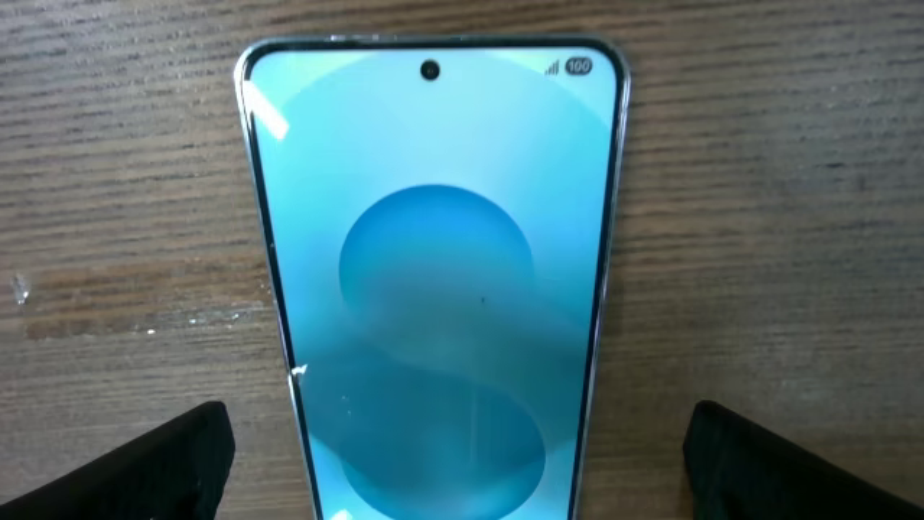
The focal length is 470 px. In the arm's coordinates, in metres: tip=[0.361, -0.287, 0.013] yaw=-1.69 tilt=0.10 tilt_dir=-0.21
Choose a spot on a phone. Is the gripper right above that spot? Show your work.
Phone: at (435, 143)
Spot straight below the gripper: (458, 371)
Offset right in the picture ~ -0.005 m
Offset up in the picture ~ 0.055 m
Picture right, in the arm's axes = (cos(yaw), sin(yaw)) = (cos(-1.69), sin(-1.69)) = (-0.119, -0.993)
Picture up, in the arm's axes = (-sin(yaw), cos(yaw)) = (0.993, -0.119)
Move = offset right * picture right + offset up * picture up = -0.005 * (-0.119, -0.993) + 0.055 * (0.993, -0.119) = (0.055, -0.002) m
New position = tip + move = (0.361, -0.287) + (0.055, -0.002) = (0.416, -0.289) m
Distance to move = sqrt(0.055**2 + (-0.002)**2) = 0.055 m
Lined up (within 0.02 m)? 0.055 >= 0.02, so no
